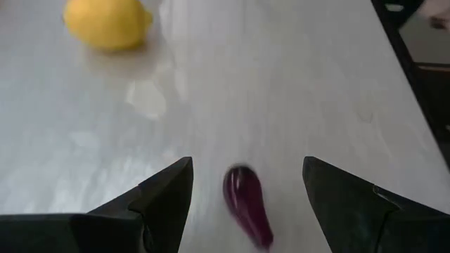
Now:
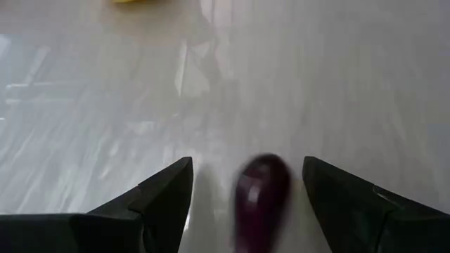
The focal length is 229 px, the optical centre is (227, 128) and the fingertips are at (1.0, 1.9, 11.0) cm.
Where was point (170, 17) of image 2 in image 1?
[144, 60]
